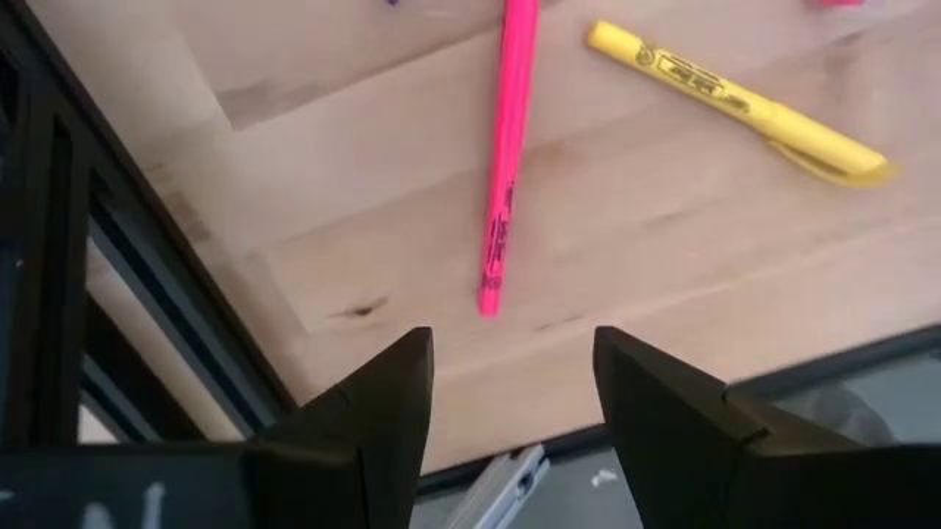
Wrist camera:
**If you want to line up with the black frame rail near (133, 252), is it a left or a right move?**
Left for the black frame rail near (133, 252).

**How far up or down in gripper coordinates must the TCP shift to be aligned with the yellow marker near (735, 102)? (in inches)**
You'd move 2 in up.

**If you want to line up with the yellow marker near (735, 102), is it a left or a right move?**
Right for the yellow marker near (735, 102).

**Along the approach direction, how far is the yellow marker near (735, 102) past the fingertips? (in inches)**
The yellow marker near (735, 102) is 4 in ahead.

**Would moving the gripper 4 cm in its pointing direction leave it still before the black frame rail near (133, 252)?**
Yep

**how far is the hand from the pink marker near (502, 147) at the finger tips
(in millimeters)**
Close to 98 mm.

